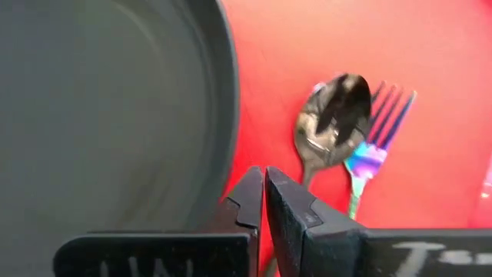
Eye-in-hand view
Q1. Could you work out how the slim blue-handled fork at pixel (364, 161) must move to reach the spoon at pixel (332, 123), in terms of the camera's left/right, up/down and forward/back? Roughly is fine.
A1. left 2 cm; up 2 cm; back 1 cm

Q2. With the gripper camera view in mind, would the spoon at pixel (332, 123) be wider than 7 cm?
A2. no

